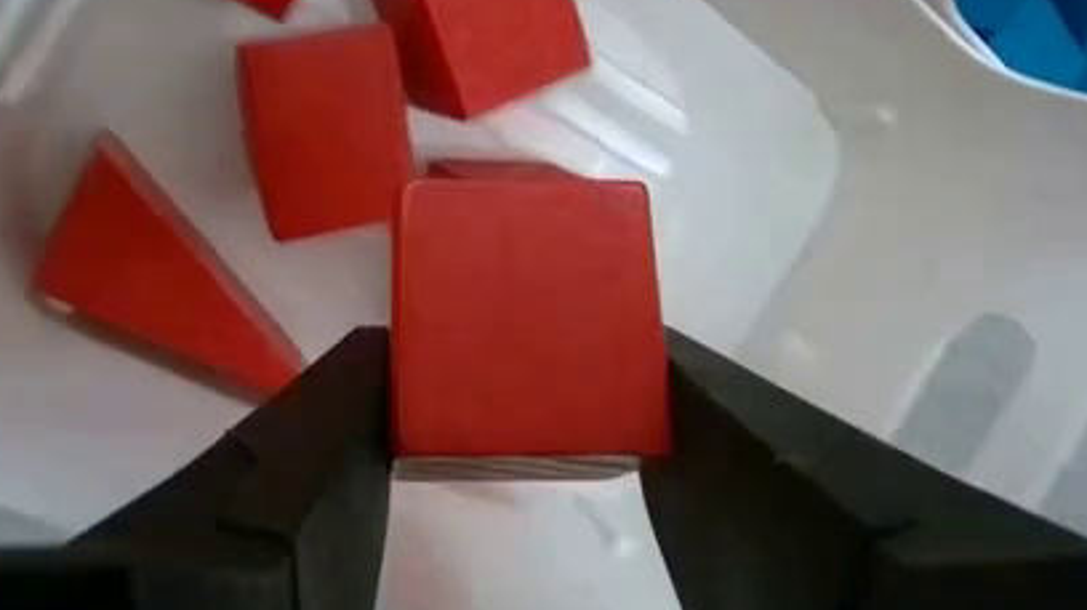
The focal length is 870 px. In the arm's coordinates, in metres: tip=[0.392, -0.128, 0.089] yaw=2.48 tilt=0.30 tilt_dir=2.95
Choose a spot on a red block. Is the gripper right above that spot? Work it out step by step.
Red block: at (528, 323)
Going straight down, the gripper lands at: (515, 374)
Offset right in the picture ≈ -0.003 m
Offset up in the picture ≈ 0.013 m
Picture right, in the arm's axes = (cos(yaw), sin(yaw)) = (cos(2.48), sin(2.48)) = (-0.789, 0.614)
Picture up, in the arm's axes = (-sin(yaw), cos(yaw)) = (-0.614, -0.789)
Move = offset right × picture right + offset up × picture up = -0.003 × (-0.789, 0.614) + 0.013 × (-0.614, -0.789) = (-0.006, -0.012) m
Goal = tip + move = (0.392, -0.128) + (-0.006, -0.012) = (0.386, -0.140) m
Distance to move = √((-0.006)² + (-0.012)²) = 0.013 m
Lined up (within 0.02 m)? 0.013 < 0.02, so yes
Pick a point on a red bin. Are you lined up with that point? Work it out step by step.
Red bin: at (747, 171)
Going straight down, the gripper lands at: (515, 374)
Offset right in the picture ≈ 0.099 m
Offset up in the picture ≈ 0.008 m
Picture right, in the arm's axes = (cos(yaw), sin(yaw)) = (cos(2.48), sin(2.48)) = (-0.789, 0.614)
Picture up, in the arm's axes = (-sin(yaw), cos(yaw)) = (-0.614, -0.789)
Move = offset right × picture right + offset up × picture up = 0.099 × (-0.789, 0.614) + 0.008 × (-0.614, -0.789) = (-0.083, 0.054) m
Goal = tip + move = (0.392, -0.128) + (-0.083, 0.054) = (0.309, -0.074) m
Distance to move = √((-0.083)² + 0.054²) = 0.099 m
Lined up (within 0.02 m)? 0.099 ≥ 0.02, so no
